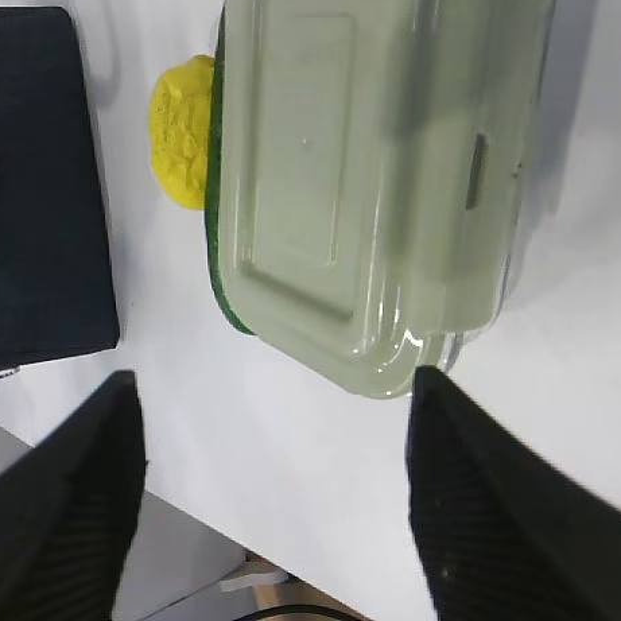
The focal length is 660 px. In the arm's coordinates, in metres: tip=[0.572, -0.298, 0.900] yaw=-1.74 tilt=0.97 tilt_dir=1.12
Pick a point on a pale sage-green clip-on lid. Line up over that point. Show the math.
Pale sage-green clip-on lid: pixel (379, 108)
Where the gripper would land: (608, 310)
Offset right in the image: about -0.031 m
Offset up in the image: about 0.057 m
Image right, in the arm's axes = (cos(yaw), sin(yaw)) = (cos(-1.74), sin(-1.74)) = (-0.168, -0.986)
Image up, in the arm's axes = (-sin(yaw), cos(yaw)) = (0.986, -0.168)
Move = offset right * image right + offset up * image up = -0.031 * (-0.168, -0.986) + 0.057 * (0.986, -0.168) = (0.061, 0.021) m
New position = tip + move = (0.572, -0.298) + (0.061, 0.021) = (0.633, -0.277) m
Length of the move = sqrt(0.061^2 + 0.021^2) = 0.065 m
Already lined up (within 0.02 m)? 0.065 >= 0.02, so no
